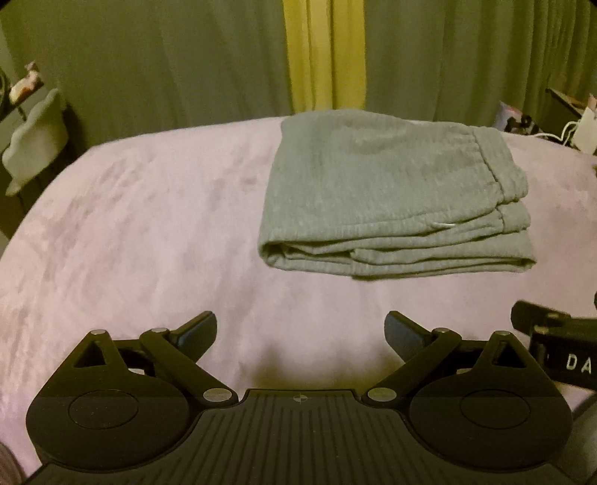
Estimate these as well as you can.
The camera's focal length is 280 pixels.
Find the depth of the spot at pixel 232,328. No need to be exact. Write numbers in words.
twenty-eight centimetres
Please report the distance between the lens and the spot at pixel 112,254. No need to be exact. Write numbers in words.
thirty-five centimetres
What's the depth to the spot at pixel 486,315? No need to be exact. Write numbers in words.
twenty-seven centimetres
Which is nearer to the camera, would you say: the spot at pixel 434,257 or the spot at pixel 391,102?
the spot at pixel 434,257
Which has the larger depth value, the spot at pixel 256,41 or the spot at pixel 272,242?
the spot at pixel 256,41
